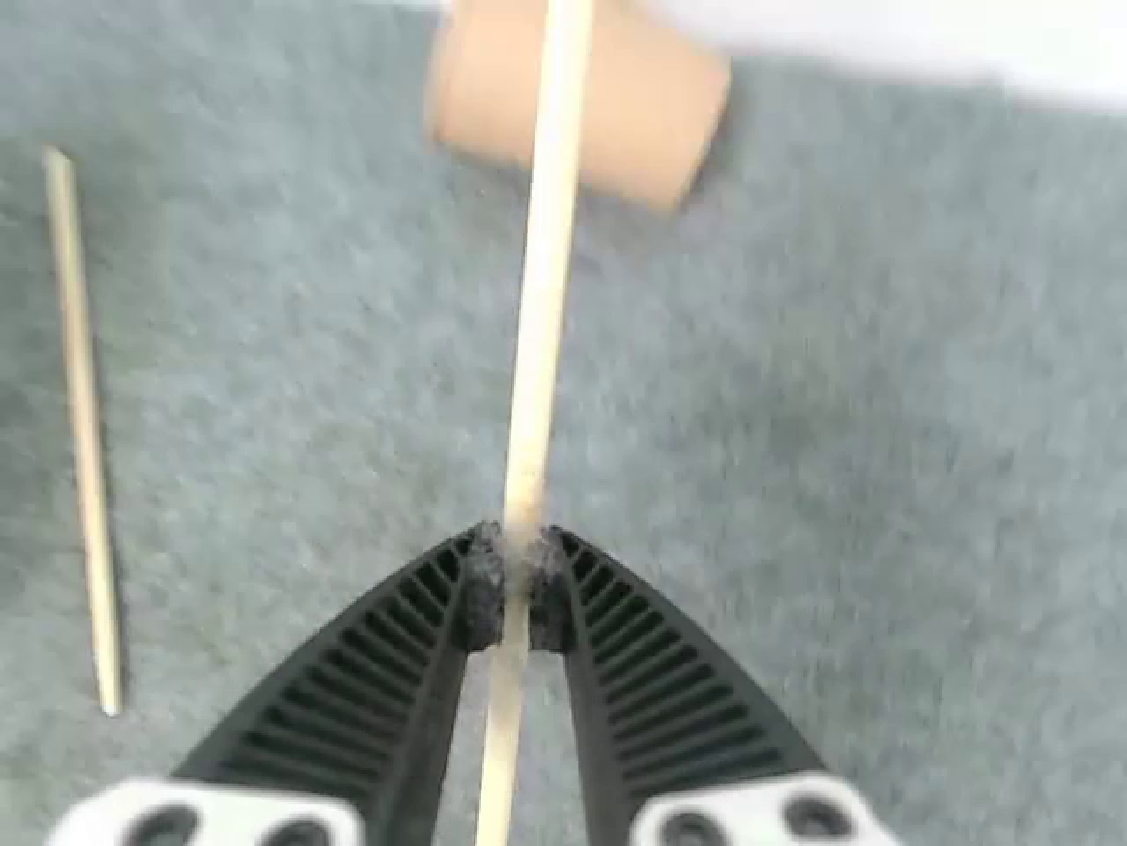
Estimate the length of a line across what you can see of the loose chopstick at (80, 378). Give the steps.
Actual span ≈ 19.3 cm
Opposite edges: (57, 149), (114, 714)
Span in the image = √((114 - 57)² + (714 - 149)²) = 568 px
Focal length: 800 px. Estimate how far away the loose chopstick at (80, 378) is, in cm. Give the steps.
Distance from the camera = focal length × actual span / span in the image = 800 × 19.3 / 568 = 27.2 cm
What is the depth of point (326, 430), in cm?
26.4
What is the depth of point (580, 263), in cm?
27.7
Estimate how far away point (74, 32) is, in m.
0.292
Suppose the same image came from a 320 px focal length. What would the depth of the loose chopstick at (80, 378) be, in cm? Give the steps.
Distance from the camera = focal length × actual span / span in the image = 320 × 19.3 / 568 = 10.9 cm
